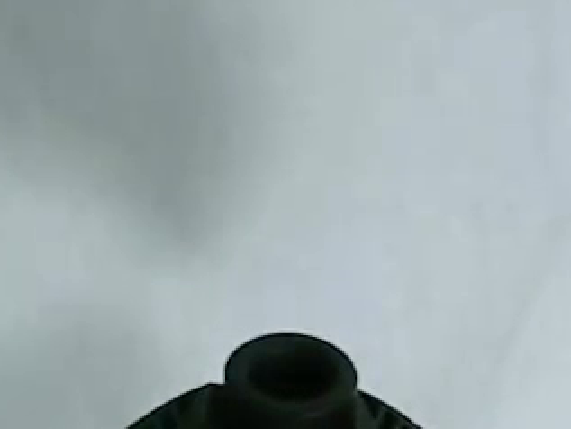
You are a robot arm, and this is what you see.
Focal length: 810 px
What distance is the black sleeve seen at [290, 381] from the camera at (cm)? 13.1
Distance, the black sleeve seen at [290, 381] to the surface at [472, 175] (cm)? 6.1
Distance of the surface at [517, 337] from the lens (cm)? 17.3
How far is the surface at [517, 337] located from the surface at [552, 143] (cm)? 4.2
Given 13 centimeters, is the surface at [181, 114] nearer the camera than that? no
